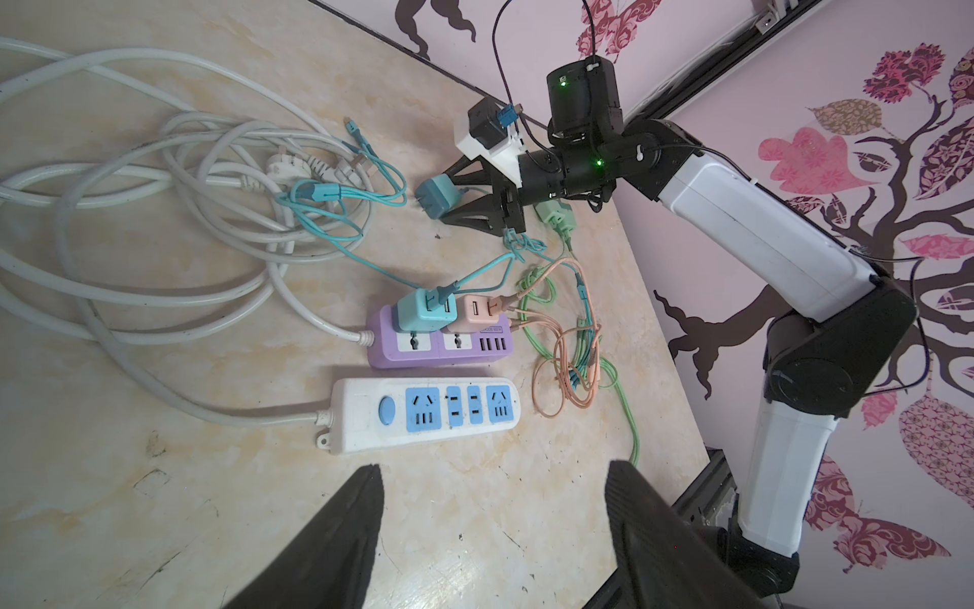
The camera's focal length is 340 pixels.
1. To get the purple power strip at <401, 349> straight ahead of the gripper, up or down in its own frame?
down
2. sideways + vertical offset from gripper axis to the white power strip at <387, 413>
left 82 mm / down 117 mm
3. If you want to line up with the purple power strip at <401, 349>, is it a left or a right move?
left
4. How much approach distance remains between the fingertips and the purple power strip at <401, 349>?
186 mm
